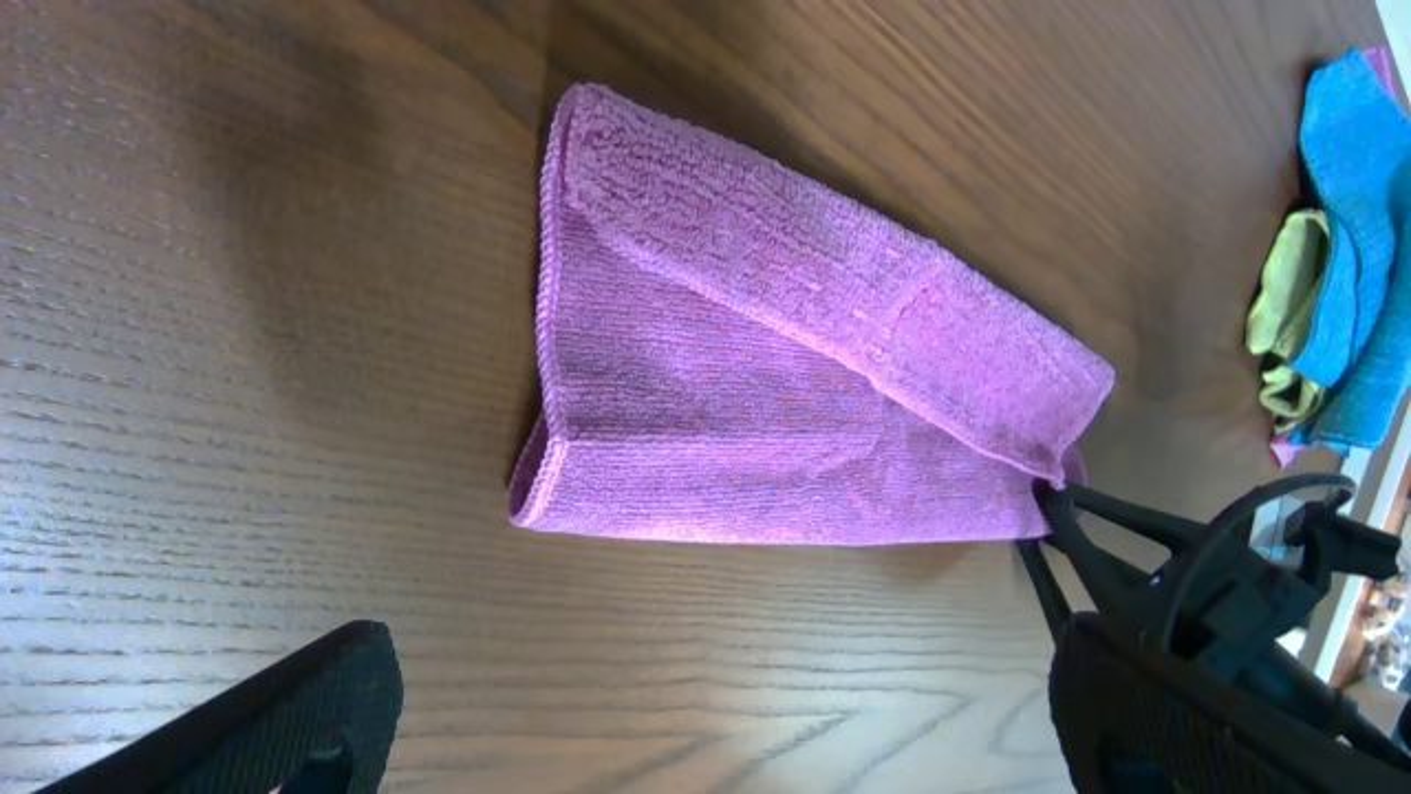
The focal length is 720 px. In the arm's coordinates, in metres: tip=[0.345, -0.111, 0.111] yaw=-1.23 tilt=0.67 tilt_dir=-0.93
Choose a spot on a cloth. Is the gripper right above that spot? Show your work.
Cloth: at (810, 393)
Going straight down, the gripper lands at: (429, 425)
Gap right in the picture: about 0.125 m
Gap up in the picture: about -0.008 m (as if seen from straight overhead; perspective puts the point's pixel above the landing spot)
Picture right, in the arm's axes = (cos(yaw), sin(yaw)) = (cos(-1.23), sin(-1.23)) = (0.334, -0.942)
Picture up, in the arm's axes = (-sin(yaw), cos(yaw)) = (0.942, 0.334)
Move = gap right * picture right + gap up * picture up = 0.125 * (0.334, -0.942) + (-0.008) * (0.942, 0.334) = (0.034, -0.120) m
Target = tip + move = (0.345, -0.111) + (0.034, -0.120) = (0.379, -0.231) m
Distance to move = sqrt(0.034^2 + (-0.120)^2) = 0.125 m
Lined up (within 0.02 m)? 0.125 >= 0.02, so no
